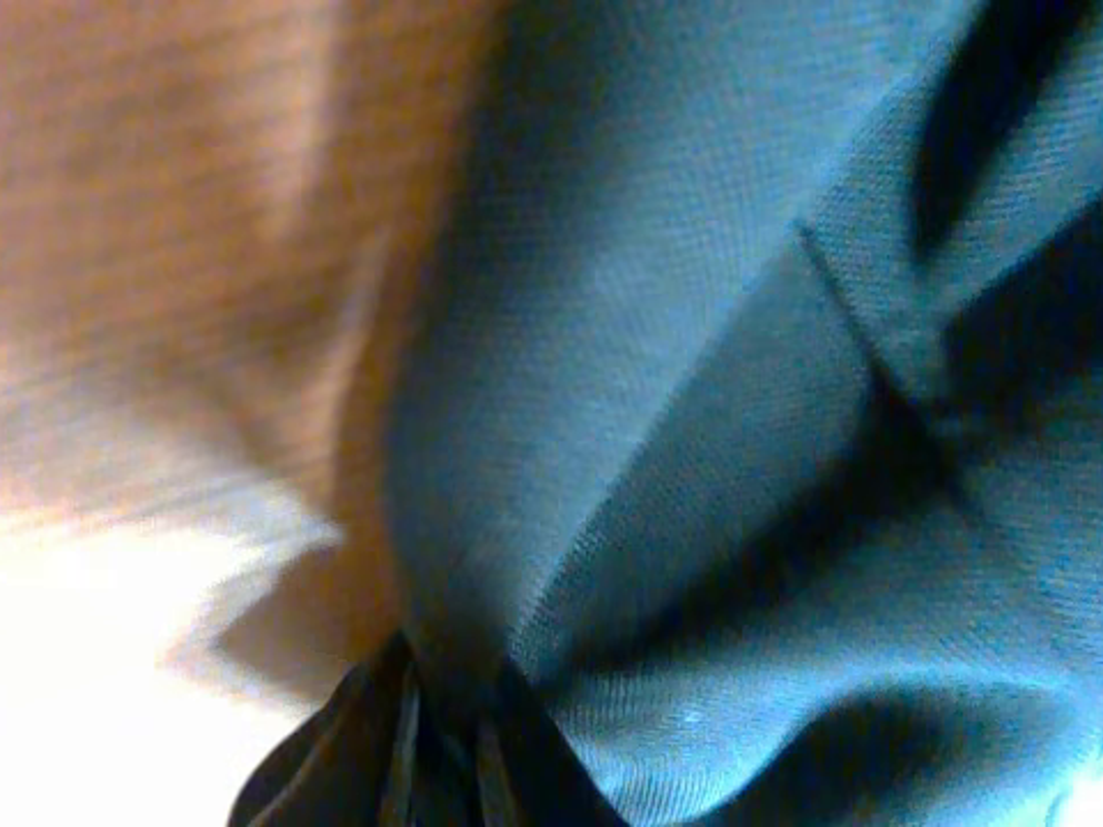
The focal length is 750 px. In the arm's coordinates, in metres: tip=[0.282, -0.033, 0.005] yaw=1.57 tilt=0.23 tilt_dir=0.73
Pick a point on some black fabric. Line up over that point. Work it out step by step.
Black fabric: at (787, 435)
Going straight down, the gripper lands at: (428, 583)
Offset right in the picture ≈ 0.048 m
Offset up in the picture ≈ 0.024 m
Picture right, in the arm's axes = (cos(yaw), sin(yaw)) = (cos(1.57), sin(1.57)) = (0.001, 1.000)
Picture up, in the arm's axes = (-sin(yaw), cos(yaw)) = (-1.000, 0.001)
Move = offset right * picture right + offset up * picture up = 0.048 * (0.001, 1.000) + 0.024 * (-1.000, 0.001) = (-0.024, 0.048) m
Goal = tip + move = (0.282, -0.033) + (-0.024, 0.048) = (0.258, 0.015) m
Length of the move = sqrt((-0.024)^2 + 0.048^2) = 0.054 m
Lined up before moving (within 0.02 m)? 0.054 >= 0.02, so no
